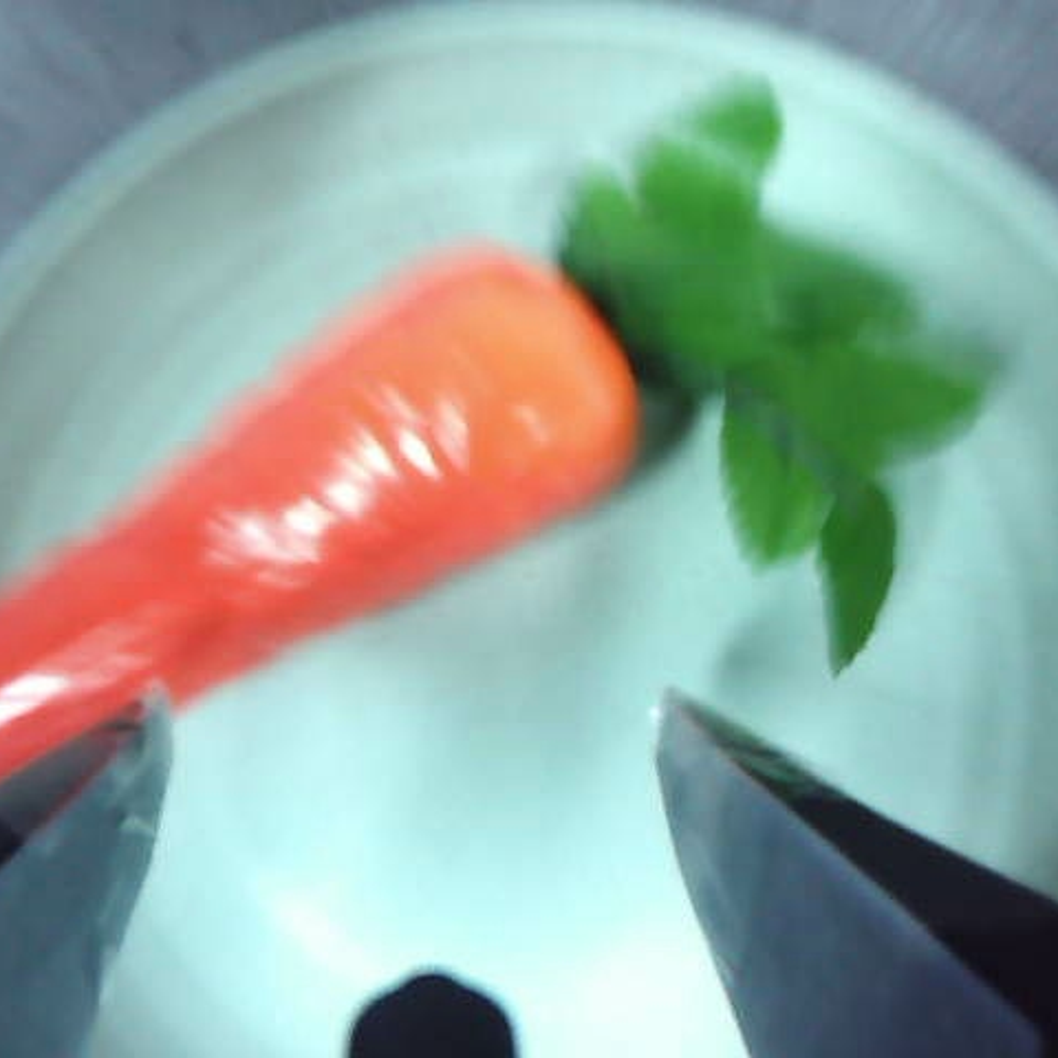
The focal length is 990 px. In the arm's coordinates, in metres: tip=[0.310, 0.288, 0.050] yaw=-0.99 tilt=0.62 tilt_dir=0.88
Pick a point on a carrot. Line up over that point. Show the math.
Carrot: pixel (292, 523)
Going straight down, the gripper lands at: (455, 722)
Error right in the picture ≈ -0.018 m
Error up in the picture ≈ 0.027 m
Picture right, in the arm's axes = (cos(yaw), sin(yaw)) = (cos(-0.99), sin(-0.99)) = (0.549, -0.836)
Picture up, in the arm's axes = (-sin(yaw), cos(yaw)) = (0.836, 0.549)
Move = error right × picture right + error up × picture up = -0.018 × (0.549, -0.836) + 0.027 × (0.836, 0.549) = (0.013, 0.030) m
Target = tip + move = (0.310, 0.288) + (0.013, 0.030) = (0.323, 0.318) m
Distance to move = √(0.013² + 0.030²) = 0.033 m
Already lined up (within 0.02 m)? 0.033 ≥ 0.02, so no
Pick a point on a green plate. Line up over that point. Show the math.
Green plate: pixel (27, 331)
Going straight down, the gripper lands at: (455, 722)
Error right in the picture ≈ -0.083 m
Error up in the picture ≈ 0.074 m
Picture right, in the arm's axes = (cos(yaw), sin(yaw)) = (cos(-0.99), sin(-0.99)) = (0.549, -0.836)
Picture up, in the arm's axes = (-sin(yaw), cos(yaw)) = (0.836, 0.549)
Move = error right × picture right + error up × picture up = -0.083 × (0.549, -0.836) + 0.074 × (0.836, 0.549) = (0.016, 0.110) m
Target = tip + move = (0.310, 0.288) + (0.016, 0.110) = (0.326, 0.398) m
Distance to move = √(0.016² + 0.110²) = 0.111 m
Already lined up (within 0.02 m)? 0.111 ≥ 0.02, so no
